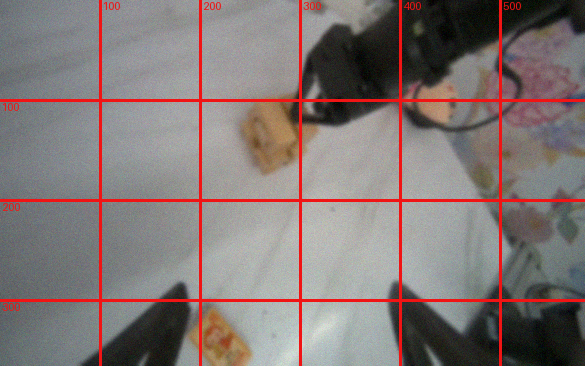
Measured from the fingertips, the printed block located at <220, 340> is 15 centimeters away.
